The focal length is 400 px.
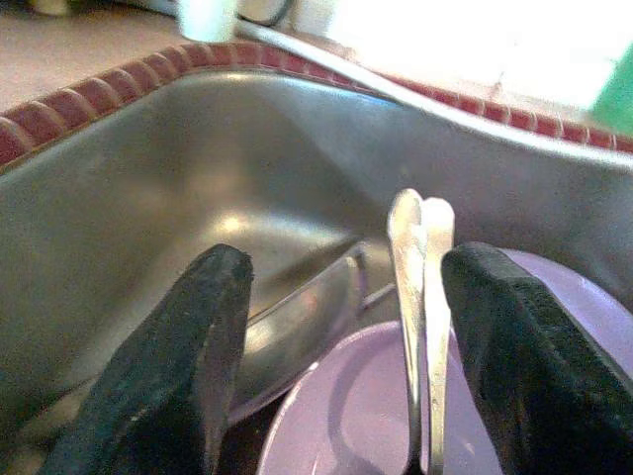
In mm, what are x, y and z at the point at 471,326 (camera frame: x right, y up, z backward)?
(33, -20, -83)

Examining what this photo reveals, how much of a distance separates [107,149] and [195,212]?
0.325 ft

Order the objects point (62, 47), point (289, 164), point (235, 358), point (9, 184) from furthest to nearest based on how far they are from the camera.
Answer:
point (289, 164)
point (62, 47)
point (9, 184)
point (235, 358)

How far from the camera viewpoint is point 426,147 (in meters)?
0.293

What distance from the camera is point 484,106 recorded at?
291 mm

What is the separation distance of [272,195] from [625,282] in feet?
0.935

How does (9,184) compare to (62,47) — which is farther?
(62,47)

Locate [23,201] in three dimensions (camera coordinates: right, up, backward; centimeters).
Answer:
(-12.0, 1.3, -16.1)

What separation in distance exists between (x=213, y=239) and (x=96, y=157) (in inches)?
4.90

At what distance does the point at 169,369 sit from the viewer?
5.9 centimetres

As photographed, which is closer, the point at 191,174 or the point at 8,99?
the point at 8,99

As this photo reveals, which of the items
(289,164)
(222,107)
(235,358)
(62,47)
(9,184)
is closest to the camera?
(235,358)

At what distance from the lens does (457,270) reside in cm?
9.4

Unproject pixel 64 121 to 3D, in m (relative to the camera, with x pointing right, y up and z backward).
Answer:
(-0.113, 0.050, -0.178)

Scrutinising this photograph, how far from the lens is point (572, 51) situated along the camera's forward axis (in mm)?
326

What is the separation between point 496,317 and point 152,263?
24.3 centimetres

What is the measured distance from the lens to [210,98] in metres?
0.274

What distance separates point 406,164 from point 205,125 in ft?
0.495

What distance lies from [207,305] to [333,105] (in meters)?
0.247

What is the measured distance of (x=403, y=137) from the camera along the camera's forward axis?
29.3cm

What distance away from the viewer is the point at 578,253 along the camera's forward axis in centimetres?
31.2

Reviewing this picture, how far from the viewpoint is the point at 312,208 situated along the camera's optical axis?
1.094ft

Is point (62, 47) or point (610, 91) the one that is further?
point (610, 91)
